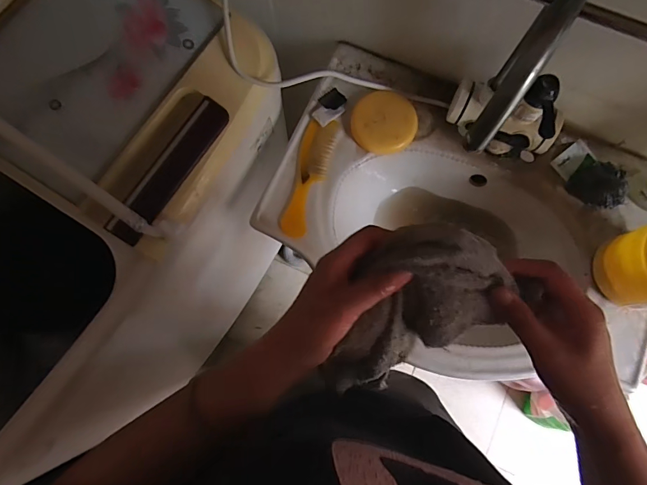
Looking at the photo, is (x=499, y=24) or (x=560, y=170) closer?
(x=499, y=24)

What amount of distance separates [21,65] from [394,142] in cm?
53.6

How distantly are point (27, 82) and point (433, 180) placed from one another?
614 mm

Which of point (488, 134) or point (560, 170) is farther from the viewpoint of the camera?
point (560, 170)

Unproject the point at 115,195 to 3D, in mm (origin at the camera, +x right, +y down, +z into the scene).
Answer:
(-261, -60, 498)

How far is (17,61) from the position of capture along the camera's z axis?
1.759ft

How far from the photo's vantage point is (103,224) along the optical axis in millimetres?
507

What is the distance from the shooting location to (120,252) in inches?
20.61

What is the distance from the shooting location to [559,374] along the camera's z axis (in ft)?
0.92

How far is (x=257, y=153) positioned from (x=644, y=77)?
1.812ft

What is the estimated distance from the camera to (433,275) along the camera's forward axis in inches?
11.17

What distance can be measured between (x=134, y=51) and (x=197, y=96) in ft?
0.34

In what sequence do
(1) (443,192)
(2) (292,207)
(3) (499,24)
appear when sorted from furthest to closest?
1. (1) (443,192)
2. (2) (292,207)
3. (3) (499,24)

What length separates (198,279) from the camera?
2.396 ft

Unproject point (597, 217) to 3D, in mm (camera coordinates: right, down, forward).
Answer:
(427, -40, 617)

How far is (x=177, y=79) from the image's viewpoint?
54.2cm

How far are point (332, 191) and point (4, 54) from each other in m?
0.49

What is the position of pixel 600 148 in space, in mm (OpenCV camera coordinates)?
(434, -148, 622)

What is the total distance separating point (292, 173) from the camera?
0.62 m

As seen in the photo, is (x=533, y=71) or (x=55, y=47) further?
(x=55, y=47)

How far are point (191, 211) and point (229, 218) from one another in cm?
14.3

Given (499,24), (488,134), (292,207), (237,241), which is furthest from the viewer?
(237,241)

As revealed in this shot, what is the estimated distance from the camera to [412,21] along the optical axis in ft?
1.89
